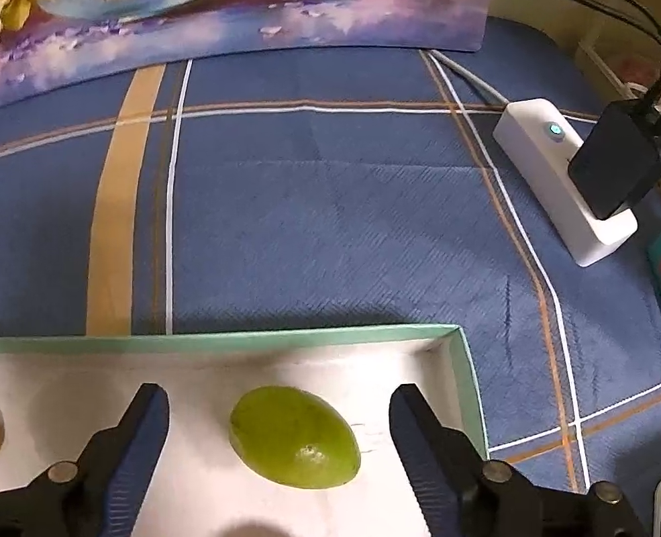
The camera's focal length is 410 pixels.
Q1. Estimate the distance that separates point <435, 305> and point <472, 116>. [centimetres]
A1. 15.9 centimetres

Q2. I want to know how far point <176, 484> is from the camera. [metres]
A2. 0.150 metres

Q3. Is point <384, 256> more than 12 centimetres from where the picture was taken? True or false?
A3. true

